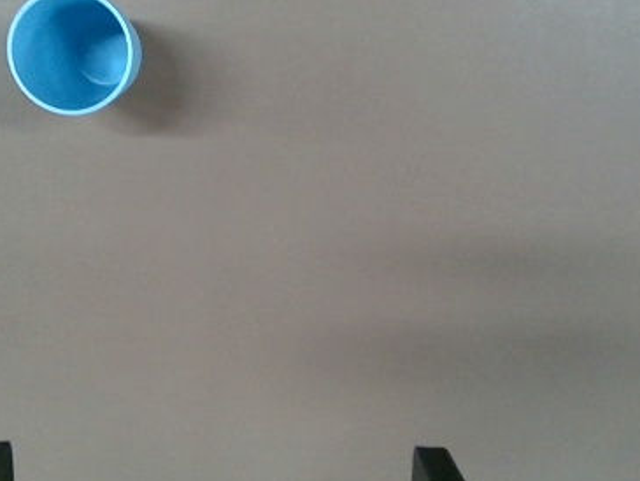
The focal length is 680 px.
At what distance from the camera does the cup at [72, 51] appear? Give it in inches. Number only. 19
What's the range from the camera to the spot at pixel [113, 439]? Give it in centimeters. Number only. 59
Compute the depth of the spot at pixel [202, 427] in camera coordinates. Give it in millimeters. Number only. 595
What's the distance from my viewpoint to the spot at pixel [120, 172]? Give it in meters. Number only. 0.53
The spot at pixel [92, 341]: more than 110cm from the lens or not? No
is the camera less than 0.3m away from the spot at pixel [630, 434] No
